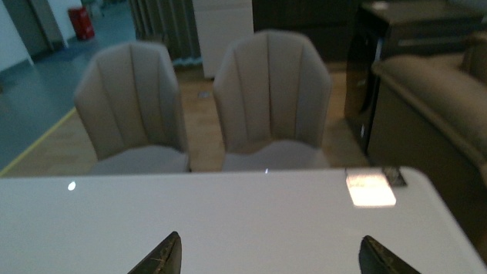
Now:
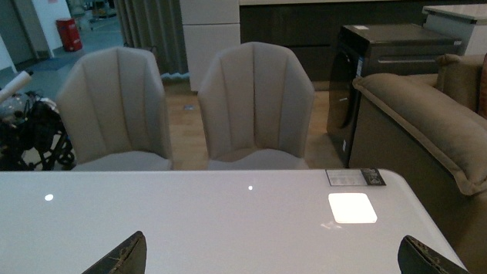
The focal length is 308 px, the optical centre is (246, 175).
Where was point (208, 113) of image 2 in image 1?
[223, 108]
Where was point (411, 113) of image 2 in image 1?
[434, 100]
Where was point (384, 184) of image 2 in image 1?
[405, 184]
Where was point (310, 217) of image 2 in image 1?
[330, 220]
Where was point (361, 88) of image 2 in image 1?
[379, 73]
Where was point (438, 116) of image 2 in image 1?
[463, 103]
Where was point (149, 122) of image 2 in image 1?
[164, 117]
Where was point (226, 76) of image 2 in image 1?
[240, 68]
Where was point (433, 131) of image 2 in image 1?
[457, 120]
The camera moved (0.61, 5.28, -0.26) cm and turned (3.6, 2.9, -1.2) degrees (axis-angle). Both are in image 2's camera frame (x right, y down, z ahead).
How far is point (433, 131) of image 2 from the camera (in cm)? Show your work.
Match in image 1: (457, 120)
Lens distortion: small
Without the rotation = (457, 120) rotated by (-3.6, -2.9, 1.2) degrees = (434, 145)
Disparity in y = 145 - 131 = 14 px
Pixels from centre = 145 - 175 = -30 px
Depth = (focal length * move down - pixels from centre * move ahead) / disparity = (308 * 5.28 - (-30) * (-0.26)) / 14 = (1626.24 - 7.8) / 14 = 1618.44 / 14 = 115.6 cm
